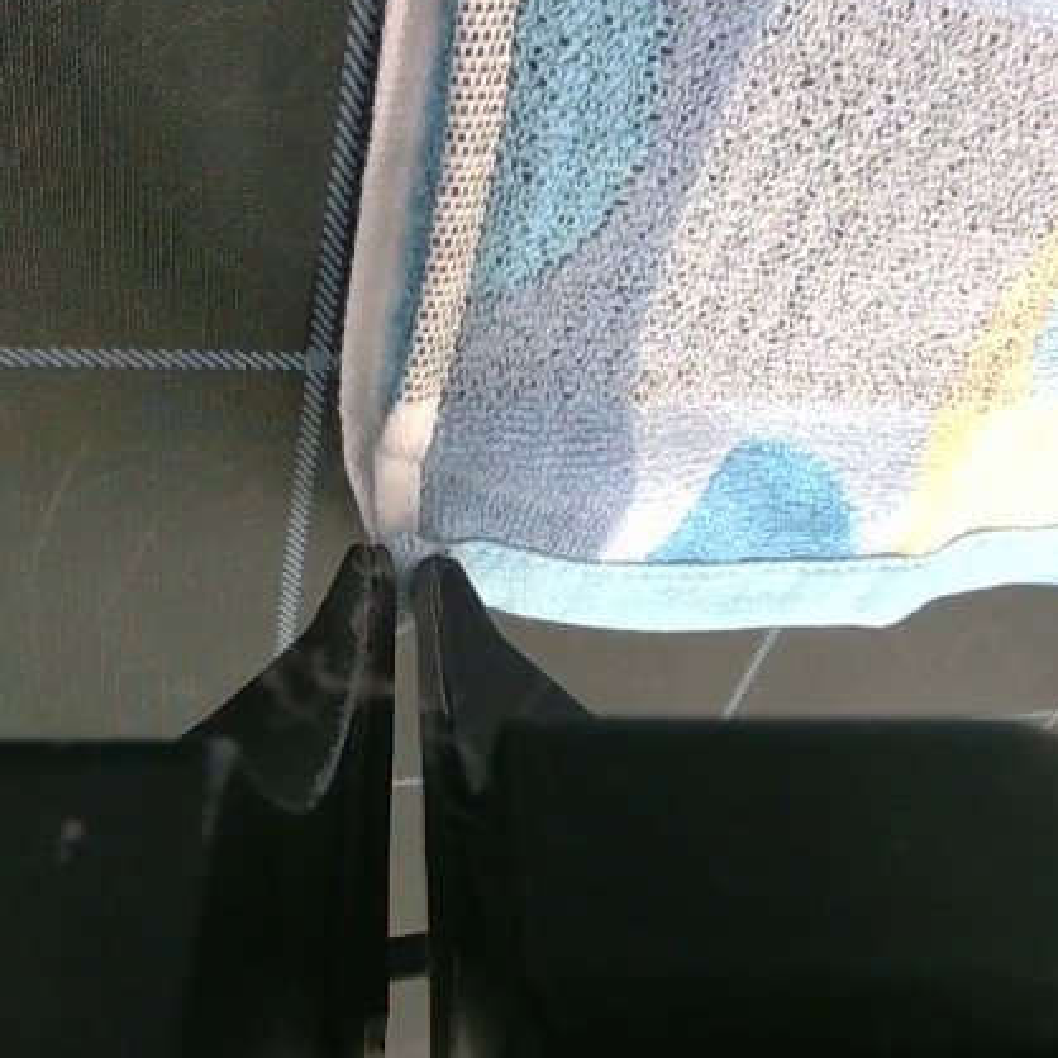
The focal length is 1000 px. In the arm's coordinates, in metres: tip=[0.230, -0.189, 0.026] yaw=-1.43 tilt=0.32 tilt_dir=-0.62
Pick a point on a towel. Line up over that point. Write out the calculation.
Towel: at (793, 254)
Going straight down, the gripper lands at: (394, 544)
Gap right in the picture ≈ 0.059 m
Gap up in the picture ≈ 0.042 m
Picture right, in the arm's axes = (cos(yaw), sin(yaw)) = (cos(-1.43), sin(-1.43)) = (0.140, -0.990)
Picture up, in the arm's axes = (-sin(yaw), cos(yaw)) = (0.990, 0.140)
Move = gap right * picture right + gap up * picture up = 0.059 * (0.140, -0.990) + 0.042 * (0.990, 0.140) = (0.050, -0.053) m
Target = tip + move = (0.230, -0.189) + (0.050, -0.053) = (0.280, -0.242) m
Distance to move = sqrt(0.050^2 + (-0.053)^2) = 0.073 m
Lined up already (within 0.02 m)? 0.073 >= 0.02, so no
